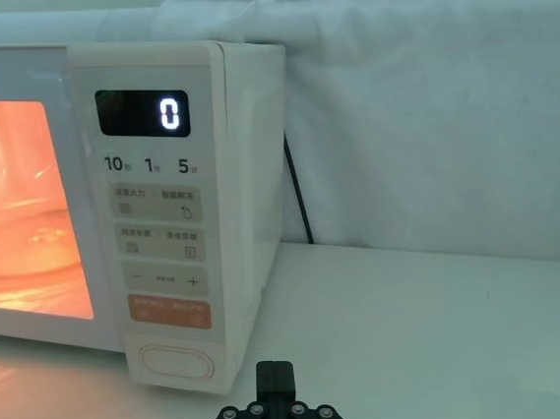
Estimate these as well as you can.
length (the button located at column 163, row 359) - 0.056 metres
